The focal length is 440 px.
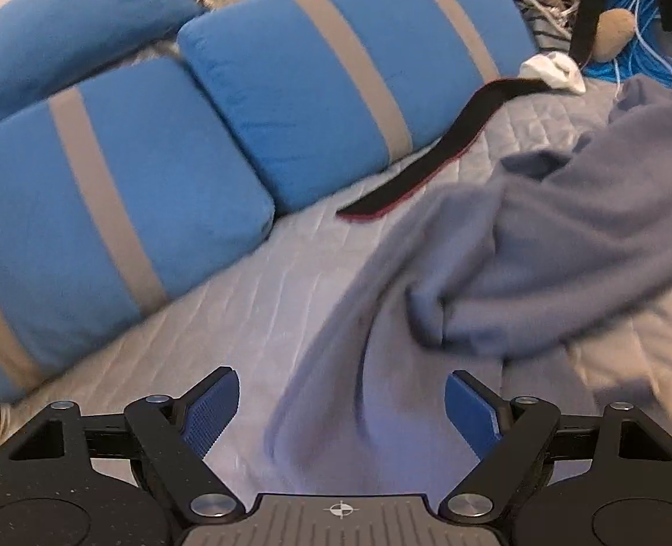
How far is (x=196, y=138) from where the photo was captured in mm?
529

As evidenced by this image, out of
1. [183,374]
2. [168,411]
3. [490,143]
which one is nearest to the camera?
[168,411]

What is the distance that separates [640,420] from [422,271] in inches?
8.39

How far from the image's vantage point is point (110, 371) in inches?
17.65

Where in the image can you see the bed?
(250, 303)

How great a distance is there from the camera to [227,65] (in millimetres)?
529

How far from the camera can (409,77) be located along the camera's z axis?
59.6 cm

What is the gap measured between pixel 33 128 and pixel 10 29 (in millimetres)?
236

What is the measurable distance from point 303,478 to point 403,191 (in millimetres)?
398

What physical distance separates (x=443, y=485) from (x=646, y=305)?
0.613 feet

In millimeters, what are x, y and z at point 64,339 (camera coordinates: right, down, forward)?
(-335, 81, 457)

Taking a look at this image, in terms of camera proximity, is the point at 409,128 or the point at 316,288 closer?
the point at 316,288

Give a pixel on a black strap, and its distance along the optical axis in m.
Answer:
[425, 156], 0.577 m

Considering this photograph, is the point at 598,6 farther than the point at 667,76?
Yes

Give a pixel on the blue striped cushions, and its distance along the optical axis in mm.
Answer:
(344, 57), 566 mm

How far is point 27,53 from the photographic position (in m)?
0.47

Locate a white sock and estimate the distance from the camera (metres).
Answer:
(554, 69), 0.599 metres

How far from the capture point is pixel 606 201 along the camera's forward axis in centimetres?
30.6

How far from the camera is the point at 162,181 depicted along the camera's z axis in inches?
19.70

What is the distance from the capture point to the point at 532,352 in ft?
0.82

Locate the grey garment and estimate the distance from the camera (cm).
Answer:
[606, 221], 29.0 cm

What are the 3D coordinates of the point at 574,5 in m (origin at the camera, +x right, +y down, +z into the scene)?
(0.453, -0.513, 0.620)
